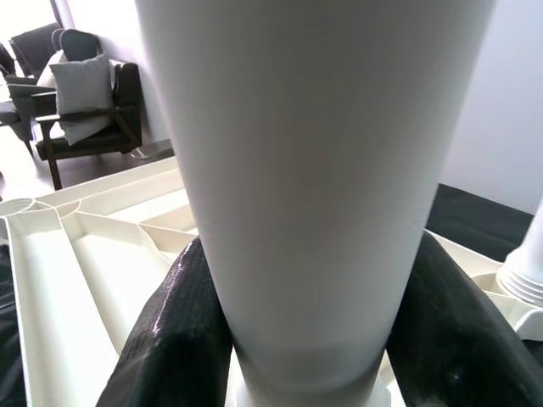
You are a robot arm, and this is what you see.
1. Could you tell me how far apart the spot at <409, 316> and the leg at <314, 170> really are? Use mm. No need to be exact.
34 mm
2. the depth at the leg at <314, 170>? Use mm. No need to be exact.
49 mm
3. So how far away from us is the spot at <231, 327> in this picture? Use mm. No need to be exact.
64 mm
4. Depth check: is the spot at <415, 295> in front of the spot at <385, 19> from the camera's point of view? (Y/N)
N
5. What is the distance between the camera and the spot at <318, 343>? Use mm. No need to be exact.
57 mm
6. The spot at <314, 137> is how far from the camera? Use mm. No need to be exact.
46 mm
